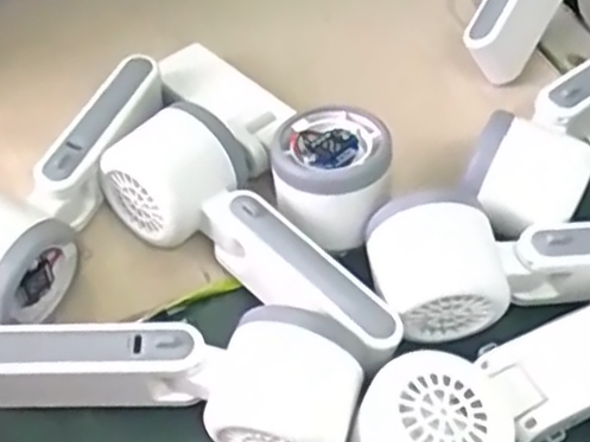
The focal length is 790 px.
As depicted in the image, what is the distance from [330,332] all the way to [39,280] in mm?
139

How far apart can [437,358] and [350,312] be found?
44 mm

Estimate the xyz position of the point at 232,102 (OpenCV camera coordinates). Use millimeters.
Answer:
(-35, -65, 433)

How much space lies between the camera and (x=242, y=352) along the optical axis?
32.7 cm

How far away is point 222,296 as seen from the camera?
1.292 ft

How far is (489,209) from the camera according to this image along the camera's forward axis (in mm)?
388

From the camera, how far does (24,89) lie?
50.0cm

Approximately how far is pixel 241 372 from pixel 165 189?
10.2 centimetres

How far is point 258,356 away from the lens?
0.325 metres

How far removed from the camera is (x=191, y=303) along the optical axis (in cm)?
38.8

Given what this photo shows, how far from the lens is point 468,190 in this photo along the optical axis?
392mm

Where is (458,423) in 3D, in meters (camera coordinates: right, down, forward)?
(0.062, 0.077, 0.301)

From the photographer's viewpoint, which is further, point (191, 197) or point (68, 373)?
point (191, 197)

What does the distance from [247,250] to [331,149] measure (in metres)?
0.064

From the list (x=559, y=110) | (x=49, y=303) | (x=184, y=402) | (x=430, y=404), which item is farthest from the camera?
(x=559, y=110)

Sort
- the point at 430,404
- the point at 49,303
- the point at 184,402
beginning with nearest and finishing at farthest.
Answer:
the point at 430,404 → the point at 184,402 → the point at 49,303

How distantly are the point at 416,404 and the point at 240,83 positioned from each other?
215mm

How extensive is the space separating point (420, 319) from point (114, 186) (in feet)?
0.529

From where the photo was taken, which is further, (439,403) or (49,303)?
(49,303)

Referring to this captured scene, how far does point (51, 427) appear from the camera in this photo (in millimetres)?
346

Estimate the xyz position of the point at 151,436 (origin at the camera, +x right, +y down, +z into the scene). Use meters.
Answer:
(-0.064, 0.096, 0.344)

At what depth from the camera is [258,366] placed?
32.4 centimetres
